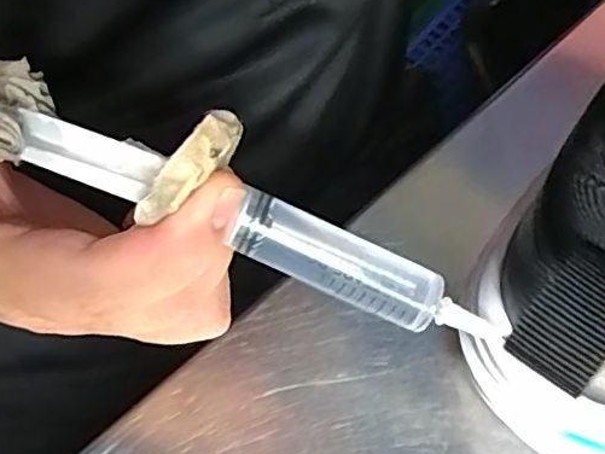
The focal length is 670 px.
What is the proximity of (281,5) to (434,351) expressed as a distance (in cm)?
14.8

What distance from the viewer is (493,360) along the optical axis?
7.56 inches

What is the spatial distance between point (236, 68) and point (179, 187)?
0.136 m

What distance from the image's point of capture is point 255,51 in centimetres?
27.5

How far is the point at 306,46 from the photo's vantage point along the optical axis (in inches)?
11.12

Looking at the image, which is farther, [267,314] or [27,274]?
[267,314]

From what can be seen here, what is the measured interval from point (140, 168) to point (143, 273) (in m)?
0.032

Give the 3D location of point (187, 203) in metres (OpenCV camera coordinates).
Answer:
(-0.026, -0.005, 0.151)

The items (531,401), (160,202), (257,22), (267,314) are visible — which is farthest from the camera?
(257,22)

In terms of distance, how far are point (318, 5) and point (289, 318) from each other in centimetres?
12.9

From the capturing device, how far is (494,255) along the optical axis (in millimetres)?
203

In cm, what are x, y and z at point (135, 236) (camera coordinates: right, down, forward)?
(-3.8, 0.2, 15.3)

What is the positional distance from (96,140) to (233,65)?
11.4 cm

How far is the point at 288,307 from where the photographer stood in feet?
0.799

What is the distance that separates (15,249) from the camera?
16.2 centimetres

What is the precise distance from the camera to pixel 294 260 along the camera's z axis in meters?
0.174

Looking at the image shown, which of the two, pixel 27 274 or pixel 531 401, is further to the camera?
pixel 531 401

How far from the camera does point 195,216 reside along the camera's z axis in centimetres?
15.1

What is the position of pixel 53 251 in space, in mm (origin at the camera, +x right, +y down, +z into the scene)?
(-59, 6, 158)

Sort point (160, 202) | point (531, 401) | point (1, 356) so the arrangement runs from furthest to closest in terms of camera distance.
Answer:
1. point (1, 356)
2. point (531, 401)
3. point (160, 202)

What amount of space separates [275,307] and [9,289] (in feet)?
0.335

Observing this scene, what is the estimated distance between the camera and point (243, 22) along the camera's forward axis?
0.268m

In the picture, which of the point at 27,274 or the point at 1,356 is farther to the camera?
the point at 1,356
